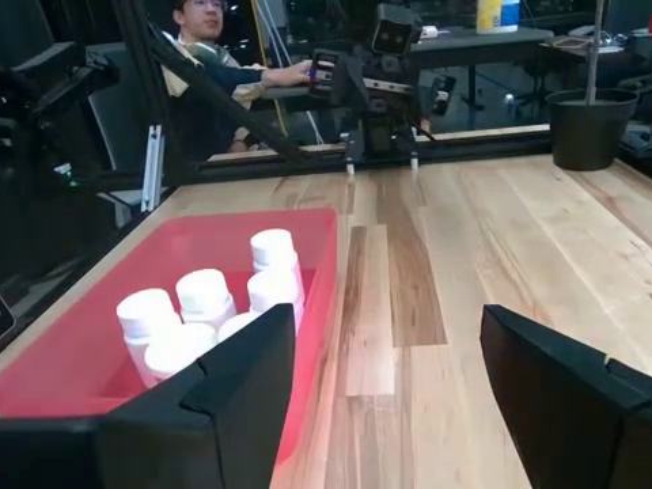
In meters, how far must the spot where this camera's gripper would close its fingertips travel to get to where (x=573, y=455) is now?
0.05

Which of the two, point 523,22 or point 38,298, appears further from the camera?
point 523,22

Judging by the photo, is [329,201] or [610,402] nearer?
[610,402]

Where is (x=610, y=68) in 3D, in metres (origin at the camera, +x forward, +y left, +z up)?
(2.337, -1.585, 0.981)

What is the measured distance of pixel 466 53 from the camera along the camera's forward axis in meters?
1.12

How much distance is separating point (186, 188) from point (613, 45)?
2403mm

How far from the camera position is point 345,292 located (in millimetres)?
430

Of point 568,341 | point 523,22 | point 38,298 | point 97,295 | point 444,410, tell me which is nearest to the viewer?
point 568,341

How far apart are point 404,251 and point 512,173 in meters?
0.28

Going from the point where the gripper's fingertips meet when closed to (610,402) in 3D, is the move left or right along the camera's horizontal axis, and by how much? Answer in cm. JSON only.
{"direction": "right", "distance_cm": 2.2}

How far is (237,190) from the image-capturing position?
0.74 m

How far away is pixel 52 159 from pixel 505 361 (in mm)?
938

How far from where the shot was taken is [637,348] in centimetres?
30.9

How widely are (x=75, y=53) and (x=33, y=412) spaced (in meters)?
0.90

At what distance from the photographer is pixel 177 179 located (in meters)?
0.80

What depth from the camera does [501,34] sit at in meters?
1.13

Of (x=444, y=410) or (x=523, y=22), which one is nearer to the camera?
(x=444, y=410)

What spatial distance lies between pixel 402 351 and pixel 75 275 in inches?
16.09

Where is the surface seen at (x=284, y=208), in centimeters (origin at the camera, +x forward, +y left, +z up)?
(64.7, 5.9, 5.2)

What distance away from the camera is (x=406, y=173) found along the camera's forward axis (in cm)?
71.4

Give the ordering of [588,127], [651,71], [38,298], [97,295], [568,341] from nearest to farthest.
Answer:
[568,341] < [97,295] < [38,298] < [588,127] < [651,71]

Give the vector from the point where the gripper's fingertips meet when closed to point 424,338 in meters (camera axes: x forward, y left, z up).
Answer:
(0.245, -0.063, -0.058)

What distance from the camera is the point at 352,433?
28.4 cm

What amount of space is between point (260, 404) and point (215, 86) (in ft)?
2.39

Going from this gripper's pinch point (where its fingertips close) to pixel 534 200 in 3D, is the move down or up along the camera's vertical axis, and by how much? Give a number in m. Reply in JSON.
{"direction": "up", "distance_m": 0.076}

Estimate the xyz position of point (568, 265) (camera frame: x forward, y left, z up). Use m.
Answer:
(0.416, -0.238, -0.021)

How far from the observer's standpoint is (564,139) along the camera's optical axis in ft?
2.02
